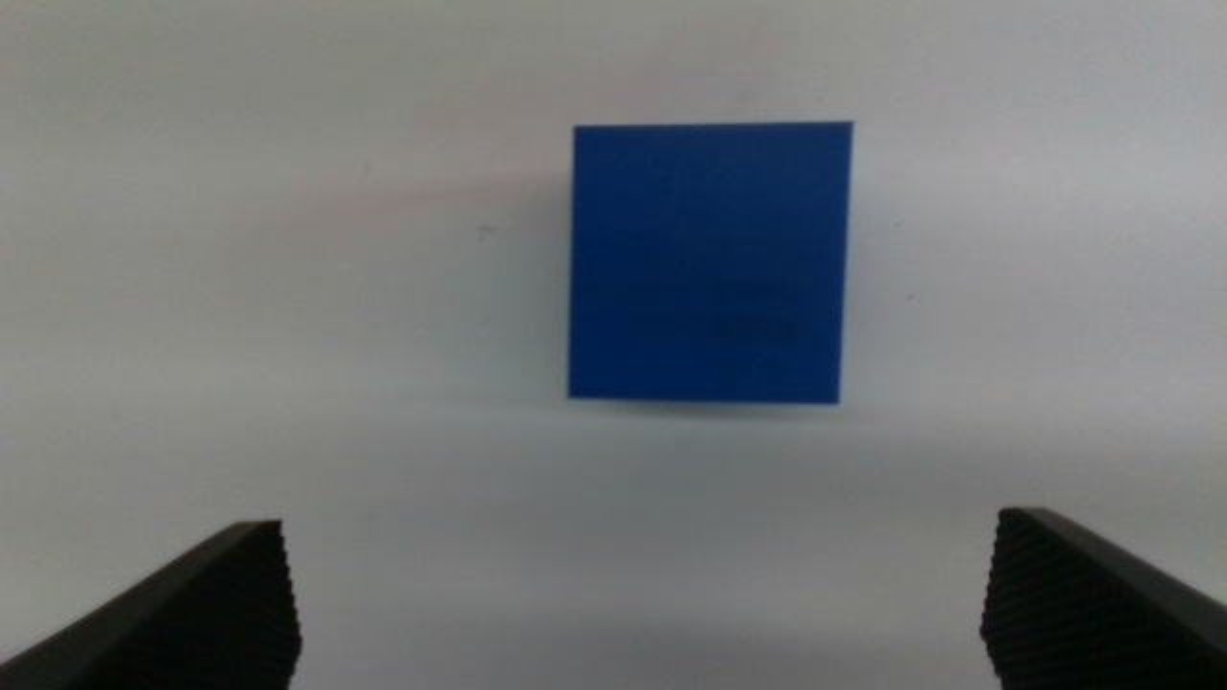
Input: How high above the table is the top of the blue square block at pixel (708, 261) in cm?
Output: ~5 cm
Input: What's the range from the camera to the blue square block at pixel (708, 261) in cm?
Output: ~16 cm
